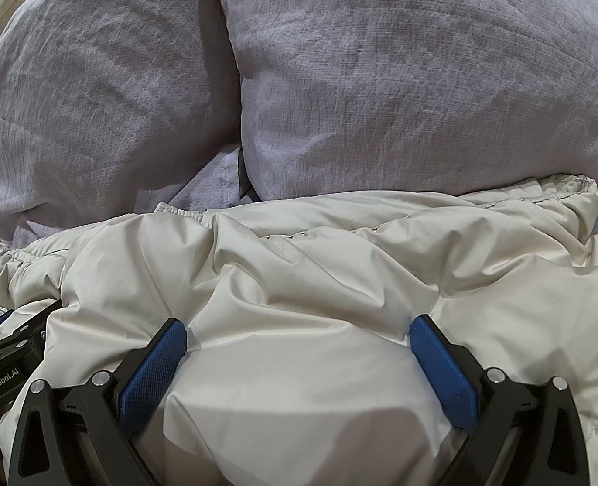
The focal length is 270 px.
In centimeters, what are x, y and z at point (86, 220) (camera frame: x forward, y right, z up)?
(14.6, -14.9, 1.6)

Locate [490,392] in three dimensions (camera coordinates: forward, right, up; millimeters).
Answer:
(53, 54, -42)

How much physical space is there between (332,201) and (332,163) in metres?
0.018

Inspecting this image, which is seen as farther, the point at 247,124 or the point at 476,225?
the point at 247,124

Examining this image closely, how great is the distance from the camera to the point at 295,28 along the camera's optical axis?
8.5 cm

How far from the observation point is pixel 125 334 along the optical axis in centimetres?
9.7

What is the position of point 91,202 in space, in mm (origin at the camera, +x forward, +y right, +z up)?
(139, -139, 27)

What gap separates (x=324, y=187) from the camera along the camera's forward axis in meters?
0.125

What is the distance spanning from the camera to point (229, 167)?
0.153 m

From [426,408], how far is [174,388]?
9.1cm

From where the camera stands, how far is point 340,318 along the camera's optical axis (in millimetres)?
104

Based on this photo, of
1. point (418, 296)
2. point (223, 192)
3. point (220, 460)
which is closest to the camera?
point (220, 460)

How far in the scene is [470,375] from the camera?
6.2cm

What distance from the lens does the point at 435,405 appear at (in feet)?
0.236

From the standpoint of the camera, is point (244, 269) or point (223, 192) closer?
point (244, 269)

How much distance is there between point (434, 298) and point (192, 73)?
7.25 inches

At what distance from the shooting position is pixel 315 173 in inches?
4.81

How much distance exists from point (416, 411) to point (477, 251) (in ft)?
0.248

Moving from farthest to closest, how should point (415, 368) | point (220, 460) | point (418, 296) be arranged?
point (418, 296) → point (415, 368) → point (220, 460)

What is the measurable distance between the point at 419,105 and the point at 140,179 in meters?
0.162

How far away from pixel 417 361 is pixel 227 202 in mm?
132

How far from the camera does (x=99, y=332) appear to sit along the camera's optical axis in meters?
0.093

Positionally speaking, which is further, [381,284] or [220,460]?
[381,284]
